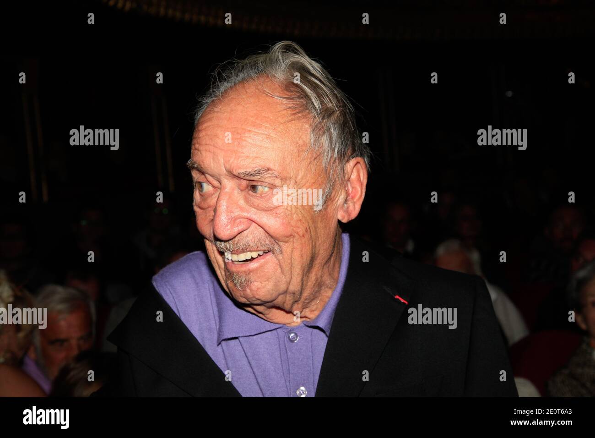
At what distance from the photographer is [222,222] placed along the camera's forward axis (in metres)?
1.23

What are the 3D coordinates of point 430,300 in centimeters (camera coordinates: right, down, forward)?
(32, 20, 149)

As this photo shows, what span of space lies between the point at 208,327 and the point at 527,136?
9.59 meters

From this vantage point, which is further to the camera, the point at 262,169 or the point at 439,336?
the point at 439,336

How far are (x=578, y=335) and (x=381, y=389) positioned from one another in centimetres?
242

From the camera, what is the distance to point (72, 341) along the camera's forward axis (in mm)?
3340

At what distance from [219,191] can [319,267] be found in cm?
31

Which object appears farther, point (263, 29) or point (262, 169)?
point (263, 29)

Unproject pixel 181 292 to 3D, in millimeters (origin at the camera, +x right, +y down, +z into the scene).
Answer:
(-278, 175, 1450)

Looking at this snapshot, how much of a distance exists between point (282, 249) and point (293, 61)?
42 cm

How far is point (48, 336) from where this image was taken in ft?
10.9

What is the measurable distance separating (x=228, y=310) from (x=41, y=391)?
109cm

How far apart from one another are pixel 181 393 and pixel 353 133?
720 millimetres

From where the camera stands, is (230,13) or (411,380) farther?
(230,13)

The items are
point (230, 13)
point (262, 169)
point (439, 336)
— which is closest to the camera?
point (262, 169)

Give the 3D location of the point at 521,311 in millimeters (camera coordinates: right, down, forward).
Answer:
(1681, 692, 4562)

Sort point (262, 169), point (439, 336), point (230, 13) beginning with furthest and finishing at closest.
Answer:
point (230, 13) > point (439, 336) > point (262, 169)

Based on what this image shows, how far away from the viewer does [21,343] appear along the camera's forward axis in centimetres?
293

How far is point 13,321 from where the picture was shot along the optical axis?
2.90 metres

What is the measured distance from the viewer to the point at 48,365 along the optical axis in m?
3.36

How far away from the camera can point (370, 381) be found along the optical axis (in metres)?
1.39

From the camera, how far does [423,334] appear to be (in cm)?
145

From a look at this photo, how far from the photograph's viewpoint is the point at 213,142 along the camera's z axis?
1.24 m
